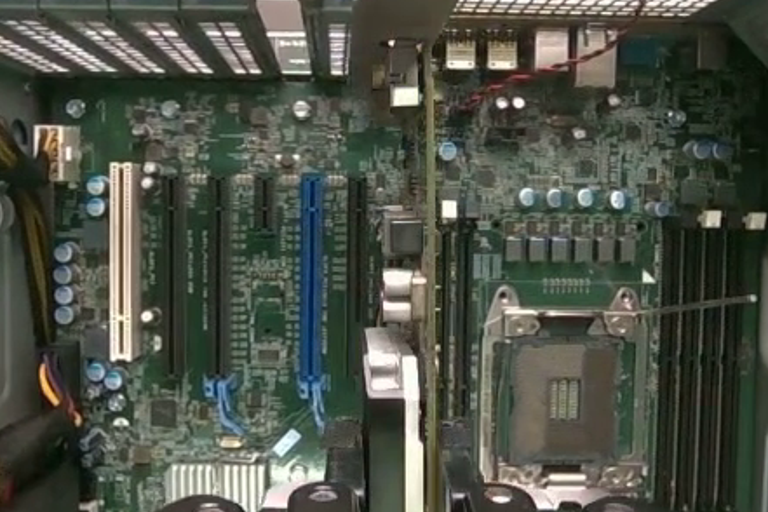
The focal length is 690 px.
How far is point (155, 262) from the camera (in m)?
0.303
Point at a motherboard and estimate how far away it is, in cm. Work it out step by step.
Location: (244, 225)
Edges: (54, 296), (750, 271)
Span in the image = √((750 − 54)² + (296 − 271)²) = 696 px
True span ≈ 31.1 cm
Depth = focal length × true span / span in the image = 690 × 31.1 / 696 = 30.8 cm
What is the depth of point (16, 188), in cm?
26.8
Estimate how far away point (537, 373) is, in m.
0.309
